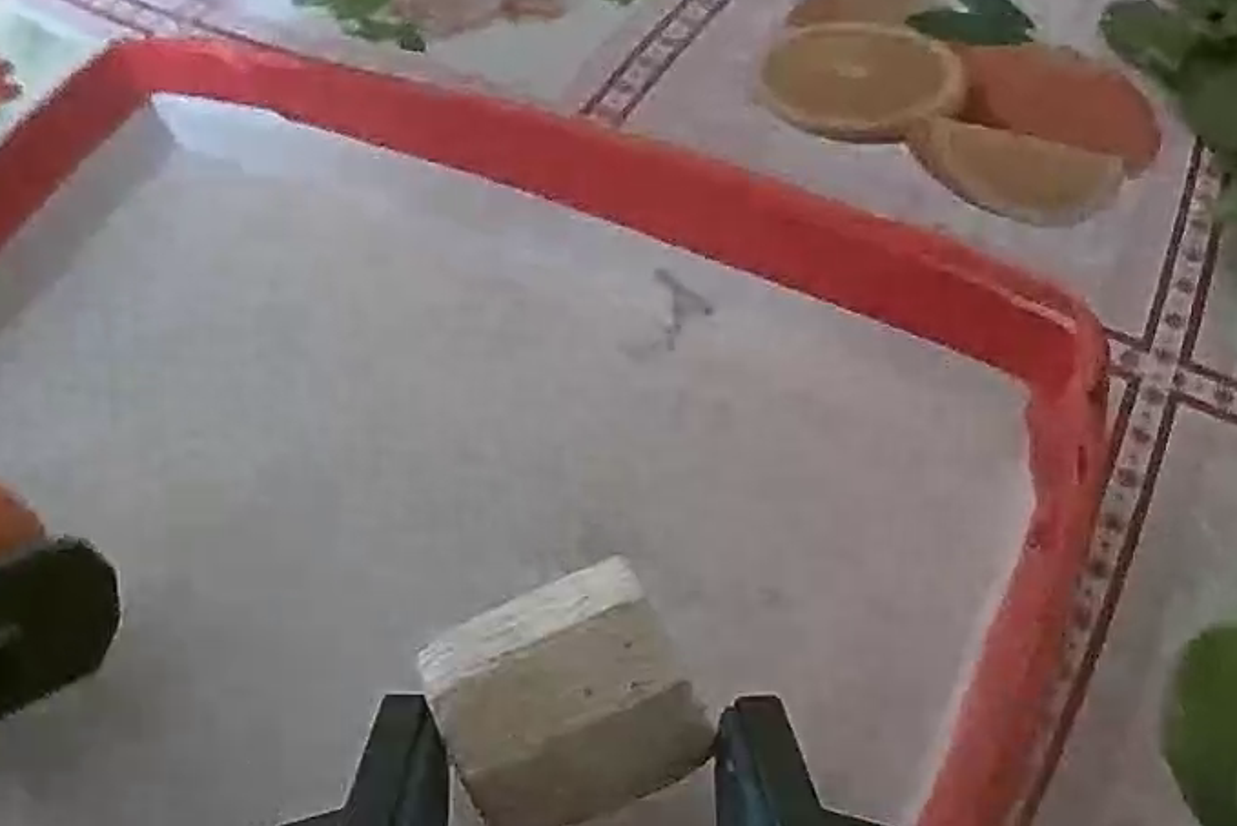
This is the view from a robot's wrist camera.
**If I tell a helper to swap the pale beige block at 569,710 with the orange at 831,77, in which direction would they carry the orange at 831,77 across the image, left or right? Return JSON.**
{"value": "left"}

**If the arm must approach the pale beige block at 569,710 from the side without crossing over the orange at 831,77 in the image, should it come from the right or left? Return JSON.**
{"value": "left"}

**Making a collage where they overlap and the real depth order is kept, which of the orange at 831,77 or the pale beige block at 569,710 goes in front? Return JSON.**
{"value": "the pale beige block"}

